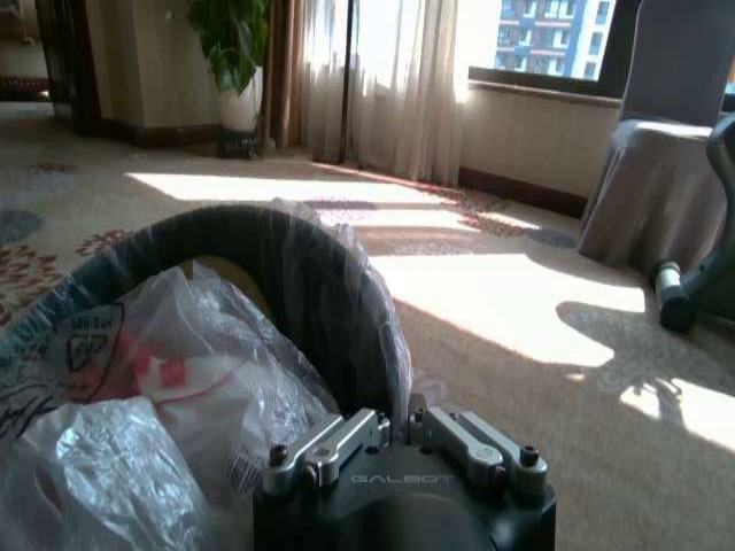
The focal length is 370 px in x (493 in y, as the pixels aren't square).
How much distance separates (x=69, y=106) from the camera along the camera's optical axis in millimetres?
2616

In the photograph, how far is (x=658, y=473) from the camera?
70.9 cm

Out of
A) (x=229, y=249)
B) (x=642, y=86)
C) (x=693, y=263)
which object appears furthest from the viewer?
(x=642, y=86)

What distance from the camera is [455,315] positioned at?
1.107 meters

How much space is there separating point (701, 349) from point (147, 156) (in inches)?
105.95

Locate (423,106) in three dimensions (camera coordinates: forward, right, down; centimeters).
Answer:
(237.7, 32.5, -84.1)

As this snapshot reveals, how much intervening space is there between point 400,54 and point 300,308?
8.131ft

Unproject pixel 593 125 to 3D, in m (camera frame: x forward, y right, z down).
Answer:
(2.060, 1.225, -0.651)

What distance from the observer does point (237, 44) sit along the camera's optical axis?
2203 mm

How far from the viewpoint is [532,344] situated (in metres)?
1.019

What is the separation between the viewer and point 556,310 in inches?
46.77

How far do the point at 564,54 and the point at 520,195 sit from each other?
2.232 feet

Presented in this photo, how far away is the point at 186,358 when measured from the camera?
0.176m

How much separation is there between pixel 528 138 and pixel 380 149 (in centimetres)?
97.8

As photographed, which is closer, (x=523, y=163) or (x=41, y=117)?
(x=523, y=163)

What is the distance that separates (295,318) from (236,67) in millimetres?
2355

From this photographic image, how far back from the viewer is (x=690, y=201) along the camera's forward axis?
143.1 cm

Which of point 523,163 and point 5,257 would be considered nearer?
point 5,257

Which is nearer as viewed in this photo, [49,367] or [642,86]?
[49,367]

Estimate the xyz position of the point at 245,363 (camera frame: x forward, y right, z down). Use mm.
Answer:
(181, -62, 30)

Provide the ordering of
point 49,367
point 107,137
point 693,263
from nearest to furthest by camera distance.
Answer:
point 49,367, point 693,263, point 107,137

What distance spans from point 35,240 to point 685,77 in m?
2.706

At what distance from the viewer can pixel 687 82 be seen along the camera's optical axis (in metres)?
1.752
